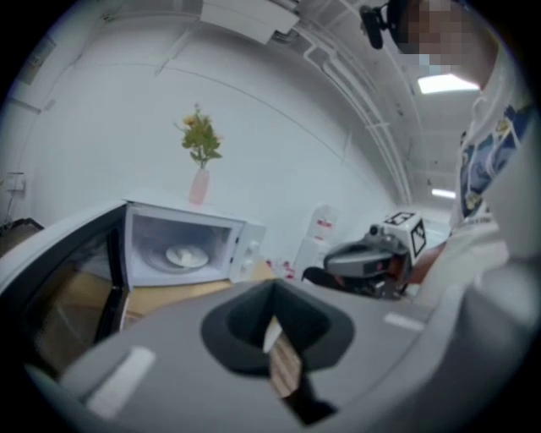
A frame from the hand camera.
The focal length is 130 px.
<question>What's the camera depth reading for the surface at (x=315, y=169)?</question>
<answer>159.2 centimeters.</answer>
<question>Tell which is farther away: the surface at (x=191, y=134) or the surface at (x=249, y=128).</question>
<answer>The surface at (x=249, y=128).</answer>
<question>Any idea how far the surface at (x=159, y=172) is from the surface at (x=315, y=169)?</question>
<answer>173.5 centimeters.</answer>
